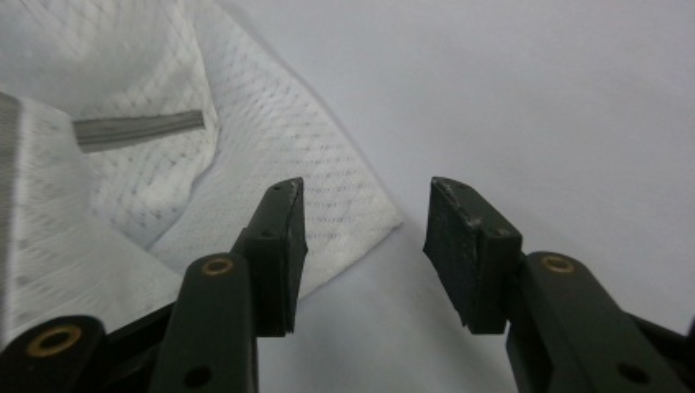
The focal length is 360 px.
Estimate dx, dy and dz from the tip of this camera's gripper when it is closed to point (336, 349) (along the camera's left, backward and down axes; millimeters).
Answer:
(12, -10, 46)

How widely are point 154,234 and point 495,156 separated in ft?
0.530

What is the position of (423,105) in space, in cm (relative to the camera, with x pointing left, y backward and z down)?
(-3.6, -16.5, -4.2)

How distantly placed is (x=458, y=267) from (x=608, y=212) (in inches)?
3.17

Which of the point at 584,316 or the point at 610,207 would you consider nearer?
the point at 584,316

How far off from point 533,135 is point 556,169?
18mm

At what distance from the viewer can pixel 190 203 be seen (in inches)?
7.05

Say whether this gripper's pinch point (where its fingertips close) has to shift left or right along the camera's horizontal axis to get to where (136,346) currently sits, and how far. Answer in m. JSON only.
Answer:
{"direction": "left", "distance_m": 0.045}

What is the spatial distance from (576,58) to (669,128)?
0.158 ft

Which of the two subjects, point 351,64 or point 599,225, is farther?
point 351,64

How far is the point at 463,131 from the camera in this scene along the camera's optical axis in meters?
0.153

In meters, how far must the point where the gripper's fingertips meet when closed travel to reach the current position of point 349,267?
0.034

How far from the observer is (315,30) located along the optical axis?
200mm

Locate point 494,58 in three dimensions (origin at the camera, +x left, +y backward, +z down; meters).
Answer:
(-0.070, -0.168, -0.065)

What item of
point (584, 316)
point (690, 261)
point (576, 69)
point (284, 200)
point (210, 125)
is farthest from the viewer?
point (210, 125)

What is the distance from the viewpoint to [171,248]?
0.559ft

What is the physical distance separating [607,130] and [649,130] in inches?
0.57

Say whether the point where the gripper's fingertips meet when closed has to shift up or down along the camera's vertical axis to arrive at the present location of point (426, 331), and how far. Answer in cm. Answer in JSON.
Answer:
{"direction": "down", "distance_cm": 3.9}

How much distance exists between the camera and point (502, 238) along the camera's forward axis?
0.072 metres

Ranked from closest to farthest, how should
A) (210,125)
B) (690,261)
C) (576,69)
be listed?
(690,261) → (576,69) → (210,125)

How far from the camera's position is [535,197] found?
13.3 cm

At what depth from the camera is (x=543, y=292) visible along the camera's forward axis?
0.205 feet

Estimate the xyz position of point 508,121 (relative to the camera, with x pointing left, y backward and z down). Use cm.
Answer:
(-6.9, -15.0, -3.1)

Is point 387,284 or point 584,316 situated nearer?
point 584,316

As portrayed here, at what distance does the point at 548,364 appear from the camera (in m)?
0.062

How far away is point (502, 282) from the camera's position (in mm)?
75

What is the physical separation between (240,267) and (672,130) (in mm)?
165
